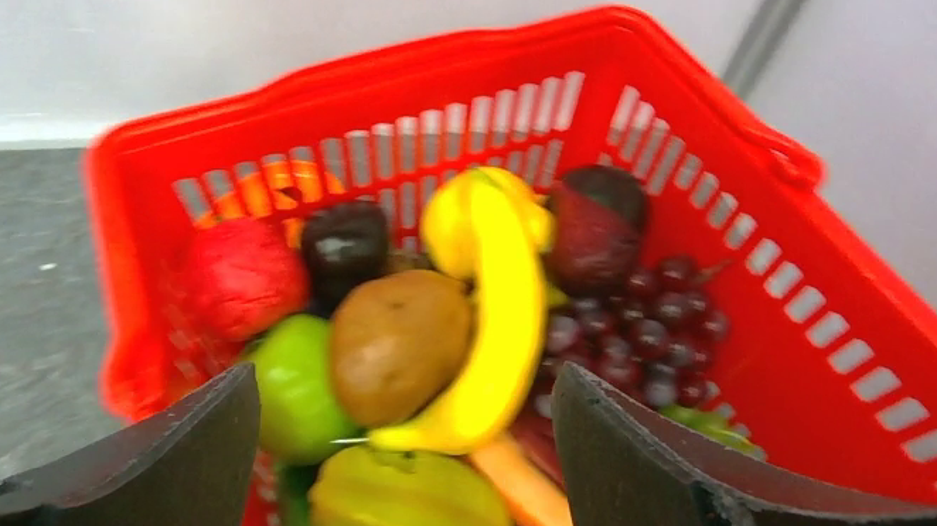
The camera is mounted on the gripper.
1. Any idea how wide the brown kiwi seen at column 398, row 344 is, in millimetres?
68 millimetres
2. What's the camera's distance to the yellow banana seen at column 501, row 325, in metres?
0.293 metres
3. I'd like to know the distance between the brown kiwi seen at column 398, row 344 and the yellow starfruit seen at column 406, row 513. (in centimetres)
7.6 centimetres
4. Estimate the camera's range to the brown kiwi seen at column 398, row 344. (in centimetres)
28.1 centimetres
